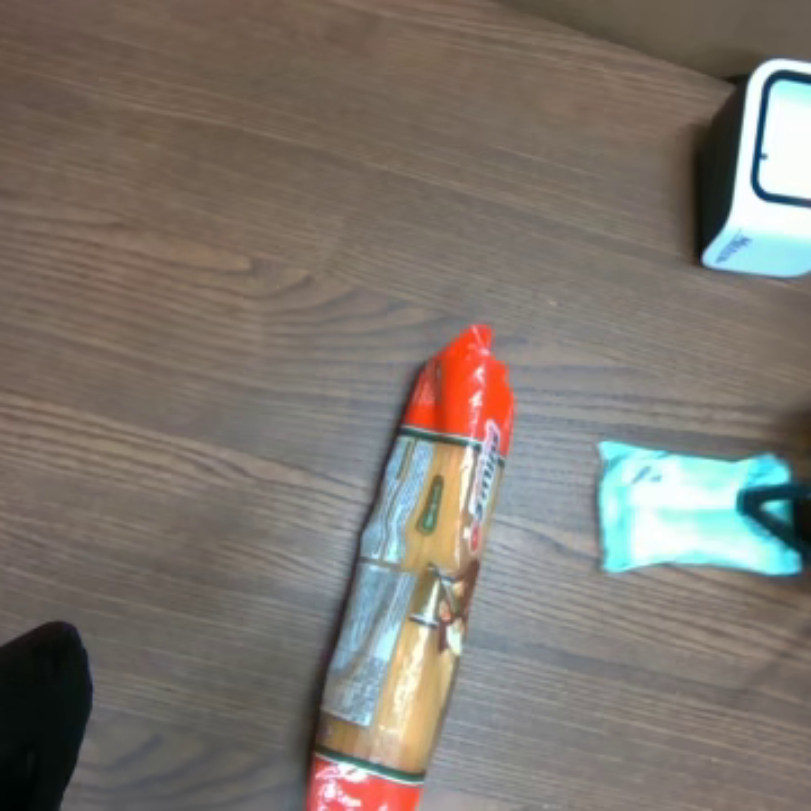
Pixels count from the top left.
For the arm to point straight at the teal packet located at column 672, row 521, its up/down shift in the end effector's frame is 20 cm down.
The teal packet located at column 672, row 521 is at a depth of 47 cm.
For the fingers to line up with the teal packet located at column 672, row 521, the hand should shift 13 cm right.
